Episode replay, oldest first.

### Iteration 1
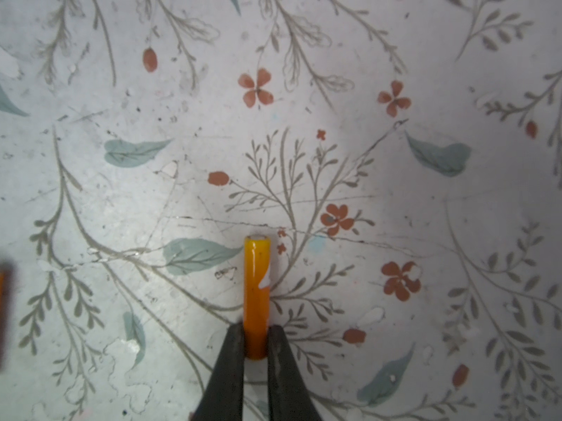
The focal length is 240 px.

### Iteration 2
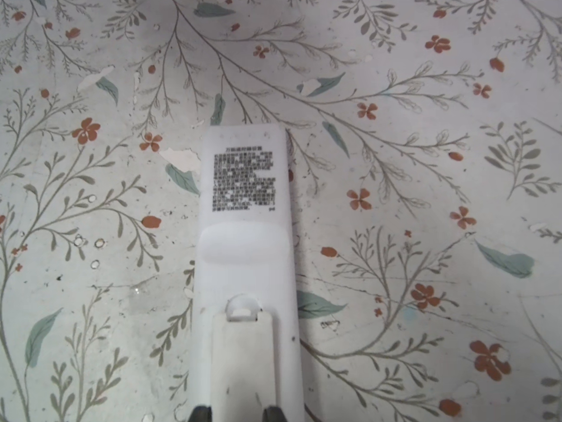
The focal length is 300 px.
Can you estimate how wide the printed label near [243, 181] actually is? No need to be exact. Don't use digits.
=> three centimetres
